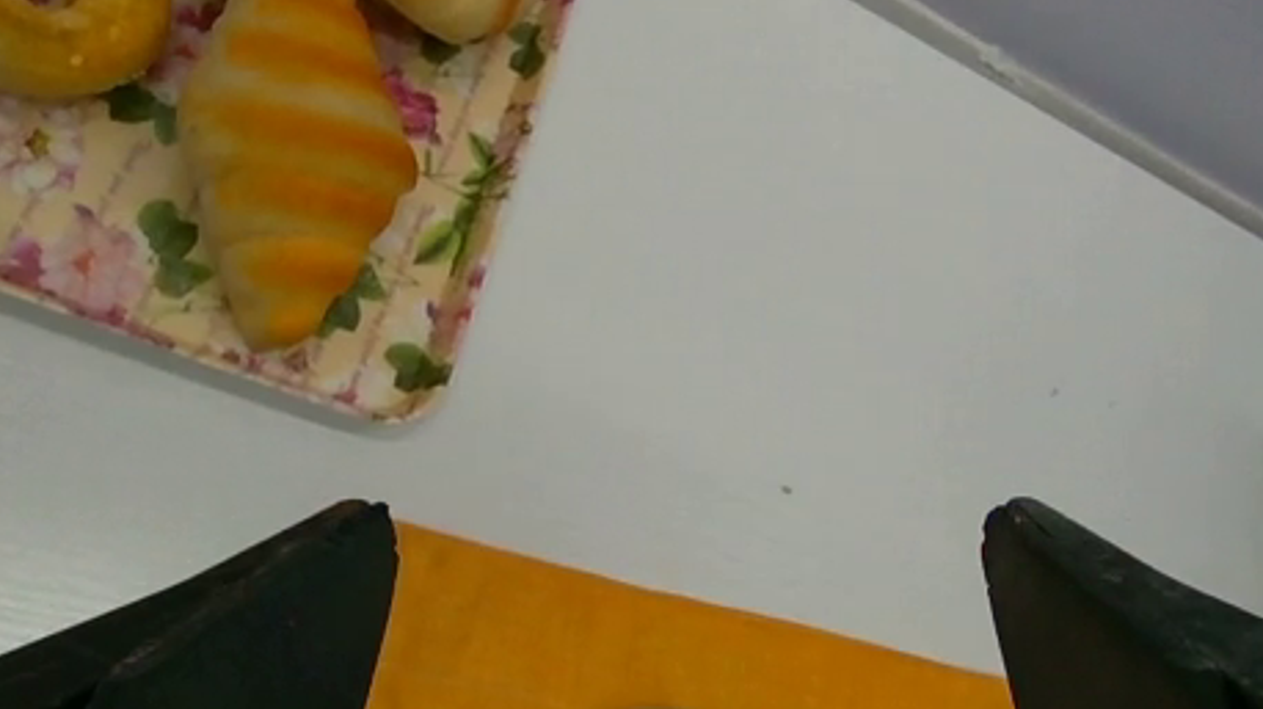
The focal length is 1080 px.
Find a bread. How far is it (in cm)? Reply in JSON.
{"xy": [290, 136], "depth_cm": 35.4}
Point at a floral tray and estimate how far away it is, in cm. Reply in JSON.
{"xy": [56, 205], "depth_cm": 36.2}
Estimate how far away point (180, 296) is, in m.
0.373
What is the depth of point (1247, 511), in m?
0.643
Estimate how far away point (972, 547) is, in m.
0.523
